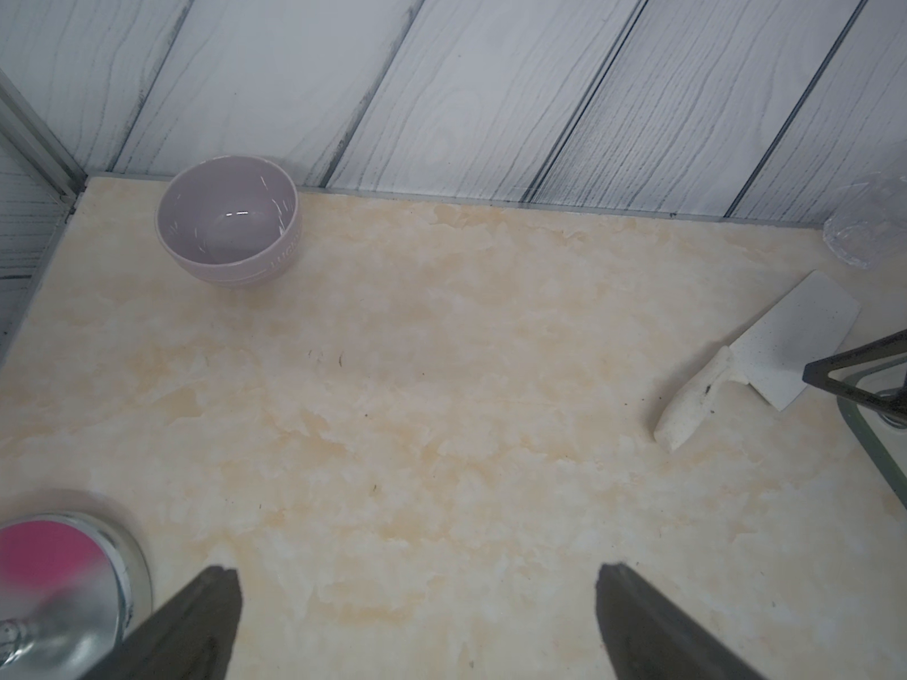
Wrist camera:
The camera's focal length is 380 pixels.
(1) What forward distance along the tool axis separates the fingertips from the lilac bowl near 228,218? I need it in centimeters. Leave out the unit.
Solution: 30.7
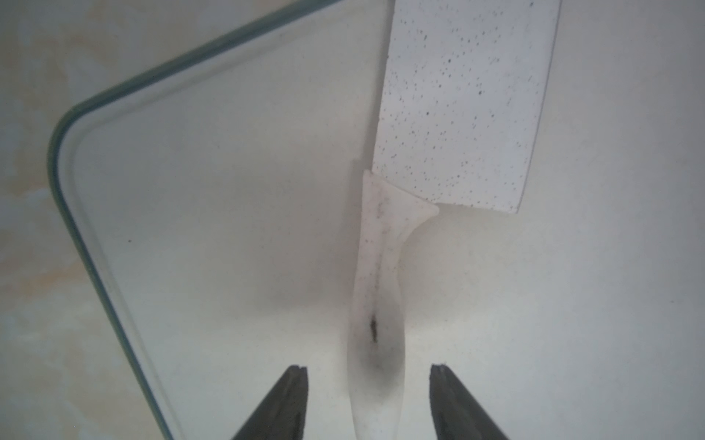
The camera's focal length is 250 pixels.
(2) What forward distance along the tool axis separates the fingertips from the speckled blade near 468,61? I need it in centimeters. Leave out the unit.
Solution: 6.0
